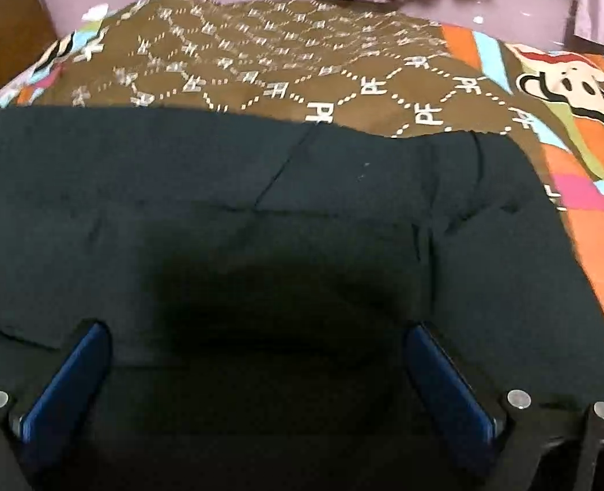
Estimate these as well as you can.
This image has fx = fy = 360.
(1) Looking at this photo, what's the depth of the spot at <281, 95>? [inches] Leave out the unit.
Solution: 14.1
(2) Who's farther from the camera here, the spot at <312, 91> or the spot at <113, 22>?
Solution: spot at <113, 22>
(3) The spot at <397, 84> vs the spot at <48, 56>: is the first one farther from the camera?
Solution: no
(4) Find the distance between the spot at <480, 421> and the camera. [inches] Leave out the unit.
Solution: 2.7
(5) I want to know how far the spot at <281, 95> is from the spot at <48, 56>. [inches] Leave out the unit.
Solution: 31.0
